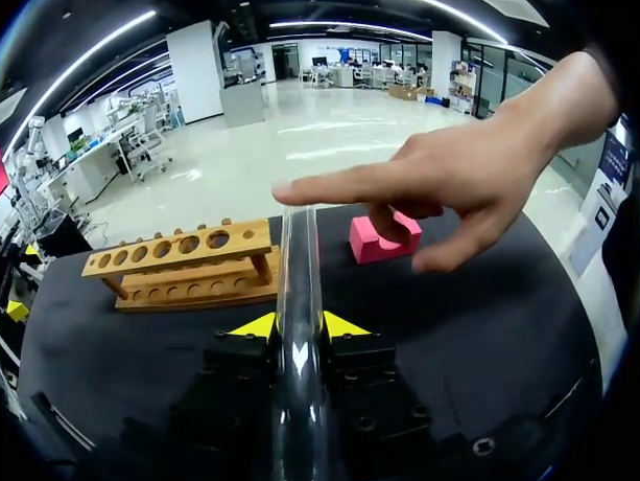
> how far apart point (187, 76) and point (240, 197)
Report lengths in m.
3.75 metres
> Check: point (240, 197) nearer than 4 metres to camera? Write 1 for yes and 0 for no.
1
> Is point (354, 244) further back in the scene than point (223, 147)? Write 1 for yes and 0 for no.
0
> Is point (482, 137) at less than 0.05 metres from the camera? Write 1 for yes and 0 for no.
0
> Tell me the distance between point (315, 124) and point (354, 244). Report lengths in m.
3.21 metres
